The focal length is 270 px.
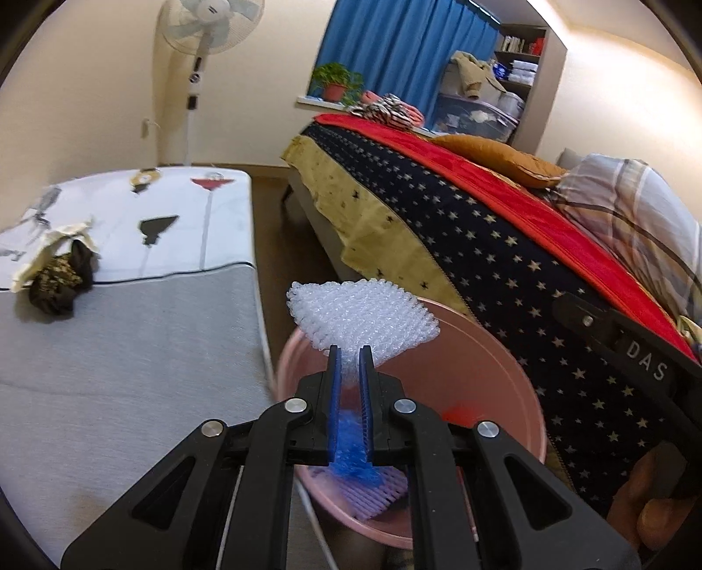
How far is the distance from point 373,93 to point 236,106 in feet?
3.576

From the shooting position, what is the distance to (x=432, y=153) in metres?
0.425

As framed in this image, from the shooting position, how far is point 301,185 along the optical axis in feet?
2.945

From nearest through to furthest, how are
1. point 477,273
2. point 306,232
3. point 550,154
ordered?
1. point 477,273
2. point 306,232
3. point 550,154

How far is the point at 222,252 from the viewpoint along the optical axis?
25.1cm

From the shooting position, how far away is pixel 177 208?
0.983 feet

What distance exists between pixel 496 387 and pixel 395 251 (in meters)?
0.252

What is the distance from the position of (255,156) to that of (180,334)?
1440mm

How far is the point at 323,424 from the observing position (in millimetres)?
72

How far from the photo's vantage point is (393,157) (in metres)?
0.437

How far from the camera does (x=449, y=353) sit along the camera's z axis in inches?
11.73

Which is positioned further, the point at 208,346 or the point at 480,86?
the point at 480,86

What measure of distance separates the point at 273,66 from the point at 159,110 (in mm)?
625

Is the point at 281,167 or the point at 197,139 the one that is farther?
the point at 281,167

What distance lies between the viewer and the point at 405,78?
1763 mm

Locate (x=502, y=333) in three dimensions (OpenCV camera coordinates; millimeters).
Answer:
(168, 53, 263)

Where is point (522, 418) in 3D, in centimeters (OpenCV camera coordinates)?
(17.3, 13.4, 20.9)

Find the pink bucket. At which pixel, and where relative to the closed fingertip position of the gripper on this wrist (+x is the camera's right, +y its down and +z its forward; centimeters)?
(496, 351), offset (16.2, 3.7, 13.3)
